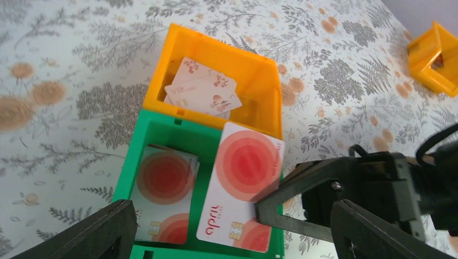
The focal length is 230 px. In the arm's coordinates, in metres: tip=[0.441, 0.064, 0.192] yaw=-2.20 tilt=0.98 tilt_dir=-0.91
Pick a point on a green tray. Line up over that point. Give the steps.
Green tray: at (161, 129)
Spot straight below the gripper: (177, 234)
Offset right in the image ≈ -0.028 m
Offset up in the image ≈ 0.090 m
Image right, in the arm's axes = (cos(yaw), sin(yaw)) = (cos(-2.20), sin(-2.20)) = (-0.589, -0.808)
Image up, in the arm's axes = (-sin(yaw), cos(yaw)) = (0.808, -0.589)
Move = offset right · image right + offset up · image up = -0.028 · (-0.589, -0.808) + 0.090 · (0.808, -0.589) = (0.089, -0.030) m
Target = tip + move = (0.441, 0.064) + (0.089, -0.030) = (0.530, 0.034) m
Length of the move = √(0.089² + (-0.030)²) = 0.094 m
Lined up before moving (within 0.02 m)? 0.094 ≥ 0.02, so no
